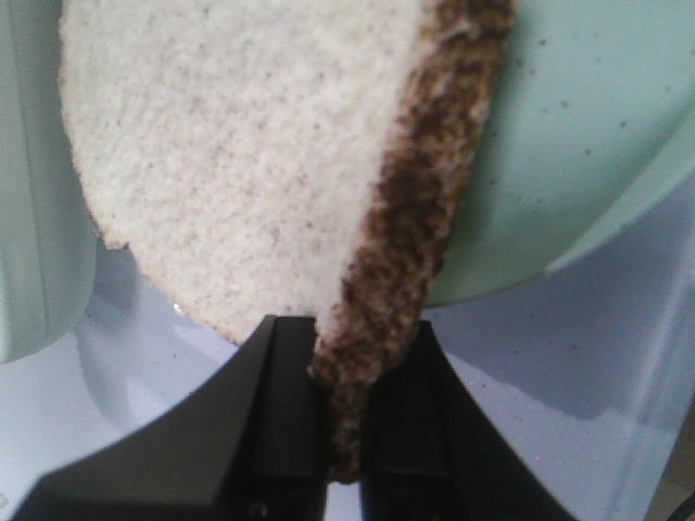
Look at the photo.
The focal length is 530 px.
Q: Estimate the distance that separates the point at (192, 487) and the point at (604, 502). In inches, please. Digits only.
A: 4.4
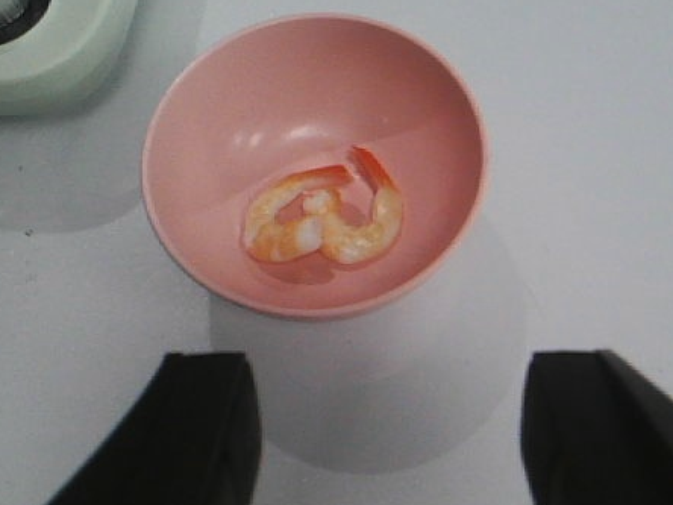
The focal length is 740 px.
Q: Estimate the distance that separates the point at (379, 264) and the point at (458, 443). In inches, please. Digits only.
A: 3.1
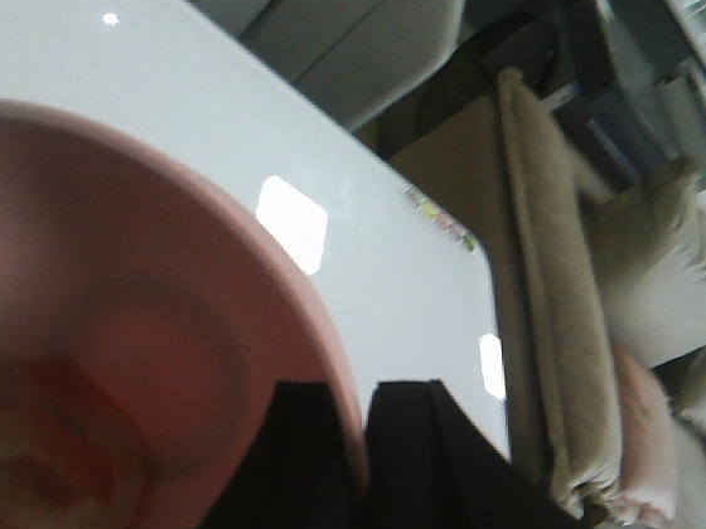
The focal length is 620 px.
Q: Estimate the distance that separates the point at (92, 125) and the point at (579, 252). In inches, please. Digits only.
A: 51.7
